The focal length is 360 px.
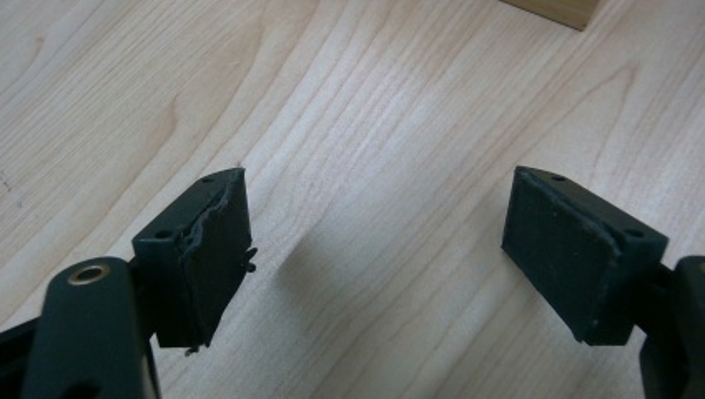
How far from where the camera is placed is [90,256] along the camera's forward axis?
0.13m

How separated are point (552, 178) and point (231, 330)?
0.316 feet

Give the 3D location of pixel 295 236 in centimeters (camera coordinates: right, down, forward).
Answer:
(-1.8, 1.2, 11.5)

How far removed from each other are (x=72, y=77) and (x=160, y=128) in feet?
0.20

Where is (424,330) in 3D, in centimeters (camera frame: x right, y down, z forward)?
(2.0, 3.5, 9.8)

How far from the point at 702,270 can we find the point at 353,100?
103 mm

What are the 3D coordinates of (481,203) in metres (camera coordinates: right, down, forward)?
(0.038, 0.001, 0.108)

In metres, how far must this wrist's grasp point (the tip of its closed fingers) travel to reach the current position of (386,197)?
0.004

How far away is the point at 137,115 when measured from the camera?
5.77 inches

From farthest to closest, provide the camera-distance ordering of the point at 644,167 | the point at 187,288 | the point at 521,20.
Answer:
the point at 521,20, the point at 644,167, the point at 187,288

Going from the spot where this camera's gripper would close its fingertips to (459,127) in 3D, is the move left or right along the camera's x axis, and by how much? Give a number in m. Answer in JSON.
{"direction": "right", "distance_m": 0.025}

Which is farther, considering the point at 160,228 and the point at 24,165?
the point at 24,165

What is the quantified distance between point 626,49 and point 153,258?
0.486 feet

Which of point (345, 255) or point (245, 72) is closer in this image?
point (345, 255)

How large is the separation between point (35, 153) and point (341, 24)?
0.14 metres

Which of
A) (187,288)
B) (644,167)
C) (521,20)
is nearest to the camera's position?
(187,288)

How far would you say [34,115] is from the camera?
0.16 m

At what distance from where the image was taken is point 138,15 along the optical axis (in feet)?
0.56

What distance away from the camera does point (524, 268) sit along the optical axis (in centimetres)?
8.8

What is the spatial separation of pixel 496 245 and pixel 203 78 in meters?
0.13

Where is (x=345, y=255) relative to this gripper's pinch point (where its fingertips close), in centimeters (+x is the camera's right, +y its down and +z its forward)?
(-1.2, 1.5, -0.2)

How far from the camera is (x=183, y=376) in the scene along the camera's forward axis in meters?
0.10

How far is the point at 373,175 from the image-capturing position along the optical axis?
0.12 m

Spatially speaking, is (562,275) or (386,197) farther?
(386,197)

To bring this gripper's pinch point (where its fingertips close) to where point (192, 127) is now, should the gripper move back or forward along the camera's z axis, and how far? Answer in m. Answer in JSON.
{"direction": "forward", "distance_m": 0.027}

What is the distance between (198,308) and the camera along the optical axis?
0.06m

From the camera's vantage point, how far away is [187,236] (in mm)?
64
